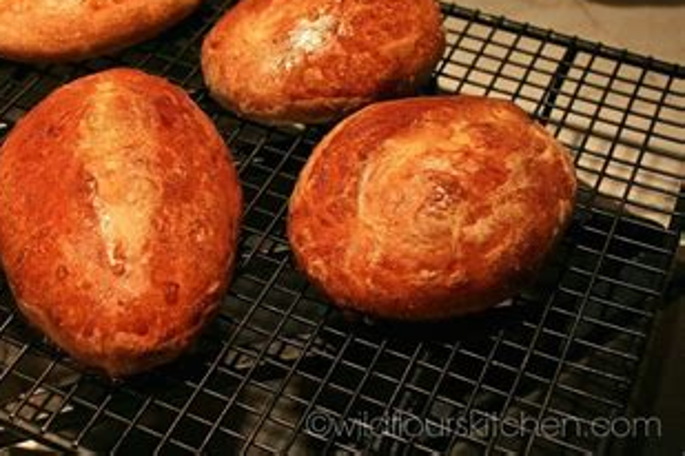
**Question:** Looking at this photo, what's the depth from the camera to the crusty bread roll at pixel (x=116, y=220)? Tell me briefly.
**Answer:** Estimated at 56.6 cm.

